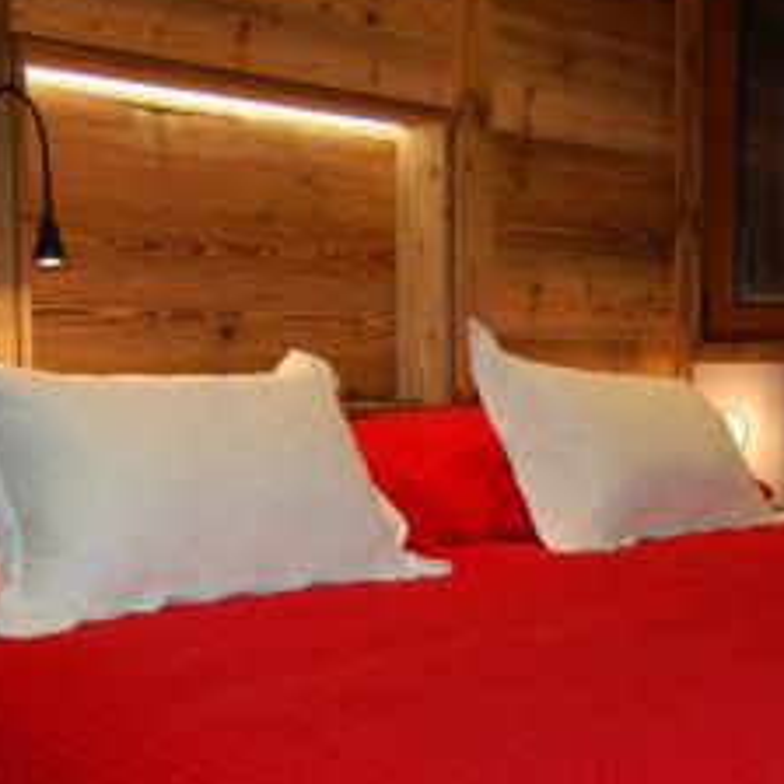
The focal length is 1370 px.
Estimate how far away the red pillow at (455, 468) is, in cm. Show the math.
Edge pixels: (352, 417), (535, 543)
Real size ≈ 41.0 cm
Size in pixels = sqrt((535 - 352)^2 + (543 - 417)^2) = 222 px
Distance = focal length * real size / size in pixels = 1370 * 41.0 / 222 = 253.0 cm
